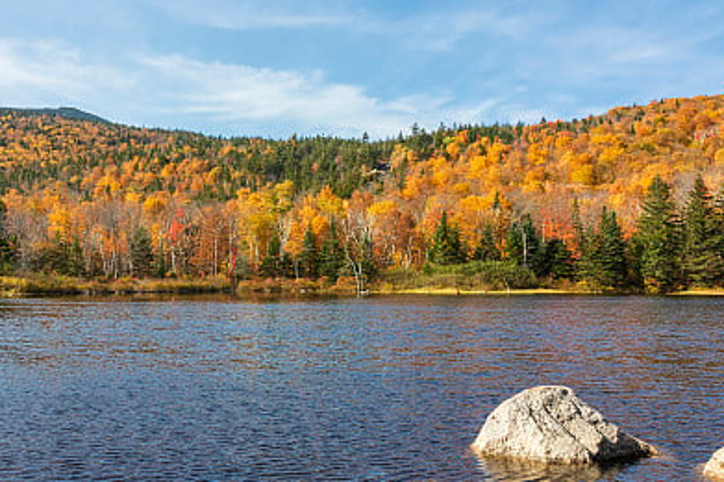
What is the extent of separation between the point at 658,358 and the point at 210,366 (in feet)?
62.6

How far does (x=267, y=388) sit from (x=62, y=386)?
6.64m

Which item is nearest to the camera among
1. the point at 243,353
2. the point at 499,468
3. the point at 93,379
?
the point at 499,468

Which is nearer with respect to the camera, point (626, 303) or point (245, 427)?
point (245, 427)

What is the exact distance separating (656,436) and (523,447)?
4.32 meters

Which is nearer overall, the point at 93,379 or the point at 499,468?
the point at 499,468

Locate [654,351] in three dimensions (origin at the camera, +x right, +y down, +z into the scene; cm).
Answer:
(1352, 518, 3463)

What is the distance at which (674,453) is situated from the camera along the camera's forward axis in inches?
619

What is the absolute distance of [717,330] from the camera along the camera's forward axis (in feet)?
148

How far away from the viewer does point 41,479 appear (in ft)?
40.8

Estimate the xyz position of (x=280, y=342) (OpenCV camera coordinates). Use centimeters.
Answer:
(-439, 533, 3741)

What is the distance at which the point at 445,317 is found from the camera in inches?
2173

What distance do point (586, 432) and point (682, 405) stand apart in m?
7.82

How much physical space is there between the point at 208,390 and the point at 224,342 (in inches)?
585

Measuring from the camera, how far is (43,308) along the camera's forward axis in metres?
63.1

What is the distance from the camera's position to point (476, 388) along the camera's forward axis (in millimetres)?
23613

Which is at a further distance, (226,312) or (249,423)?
(226,312)

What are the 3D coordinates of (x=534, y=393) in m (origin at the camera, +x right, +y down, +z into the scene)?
(3.66, 3.32, 15.82)

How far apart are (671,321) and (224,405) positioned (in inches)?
1622

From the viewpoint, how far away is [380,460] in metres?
14.5

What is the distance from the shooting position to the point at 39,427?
16.6 metres

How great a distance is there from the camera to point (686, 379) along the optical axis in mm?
26114

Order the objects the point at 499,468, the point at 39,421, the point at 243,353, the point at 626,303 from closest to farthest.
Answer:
the point at 499,468 → the point at 39,421 → the point at 243,353 → the point at 626,303
